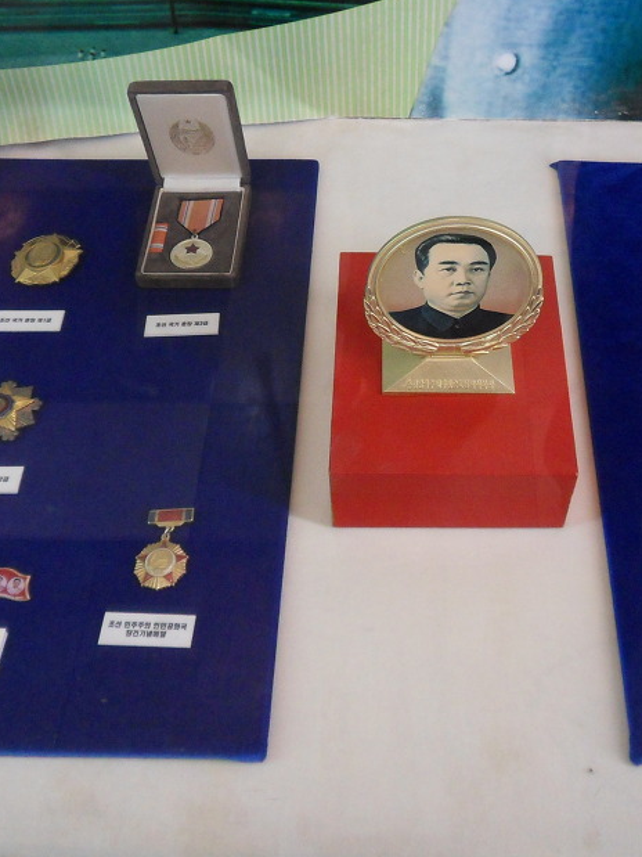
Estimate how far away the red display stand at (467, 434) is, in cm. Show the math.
Edges: (367, 253), (367, 527)
True size ≈ 19.9 cm
Size in pixels = 527 - 253 = 274 px
Focal length ≈ 980 px
Distance from the camera = focal length * true size / size in pixels = 980 * 19.9 / 274 = 71.2 cm
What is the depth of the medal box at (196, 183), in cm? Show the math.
Edges: (187, 81), (196, 287)
True size ≈ 16.8 cm
Size in pixels = sqrt((196 - 187)^2 + (287 - 81)^2) = 206 px
Distance from the camera = focal length * true size / size in pixels = 980 * 16.8 / 206 = 79.9 cm
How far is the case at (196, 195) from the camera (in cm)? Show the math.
Edges: (186, 81), (196, 287)
True size ≈ 16.8 cm
Size in pixels = sqrt((196 - 186)^2 + (287 - 81)^2) = 206 px
Distance from the camera = focal length * true size / size in pixels = 980 * 16.8 / 206 = 79.9 cm
